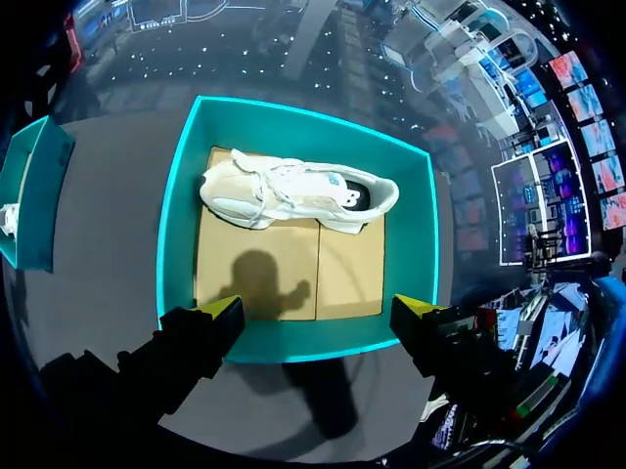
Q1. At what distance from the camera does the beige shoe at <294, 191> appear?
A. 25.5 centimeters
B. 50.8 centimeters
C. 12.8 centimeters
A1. A

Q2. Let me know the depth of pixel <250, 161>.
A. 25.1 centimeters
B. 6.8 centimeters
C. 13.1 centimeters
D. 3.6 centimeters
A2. A

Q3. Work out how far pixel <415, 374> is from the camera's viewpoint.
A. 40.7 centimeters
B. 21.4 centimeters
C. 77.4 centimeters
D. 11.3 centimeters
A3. A

